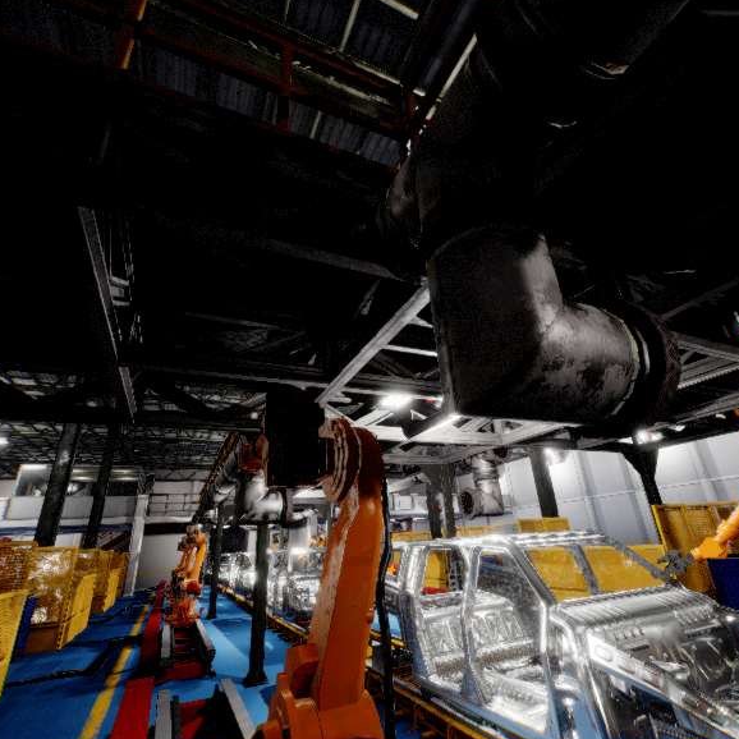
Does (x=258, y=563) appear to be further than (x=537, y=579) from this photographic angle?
Yes

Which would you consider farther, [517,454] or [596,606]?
[517,454]

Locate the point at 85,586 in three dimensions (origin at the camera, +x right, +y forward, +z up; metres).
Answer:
(-8.16, 12.11, -6.24)

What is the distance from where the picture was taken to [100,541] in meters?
33.5

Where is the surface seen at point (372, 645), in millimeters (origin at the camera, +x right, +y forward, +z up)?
(17, 1781, -1185)

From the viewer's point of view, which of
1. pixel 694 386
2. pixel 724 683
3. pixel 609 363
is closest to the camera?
pixel 609 363

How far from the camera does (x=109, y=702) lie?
19.8 feet

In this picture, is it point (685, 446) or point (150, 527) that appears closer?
point (685, 446)

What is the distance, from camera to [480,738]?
12.0 feet

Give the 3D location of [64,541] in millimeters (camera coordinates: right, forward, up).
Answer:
(-23615, 32681, -13356)

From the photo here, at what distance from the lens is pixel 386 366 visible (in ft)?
15.7

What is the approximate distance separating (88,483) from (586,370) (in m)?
41.9

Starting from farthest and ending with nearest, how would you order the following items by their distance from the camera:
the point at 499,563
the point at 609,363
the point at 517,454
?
the point at 517,454 → the point at 499,563 → the point at 609,363

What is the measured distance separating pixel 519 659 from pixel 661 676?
319 centimetres

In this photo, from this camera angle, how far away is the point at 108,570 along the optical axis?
17167mm

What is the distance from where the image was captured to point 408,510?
32264 millimetres

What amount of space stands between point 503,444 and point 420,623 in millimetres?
3926

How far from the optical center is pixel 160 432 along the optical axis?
26.7 m

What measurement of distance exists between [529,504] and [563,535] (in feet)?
112

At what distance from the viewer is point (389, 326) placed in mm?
3198

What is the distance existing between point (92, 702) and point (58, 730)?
104 centimetres

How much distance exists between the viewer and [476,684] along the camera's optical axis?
11.4ft

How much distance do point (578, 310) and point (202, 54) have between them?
9.82ft
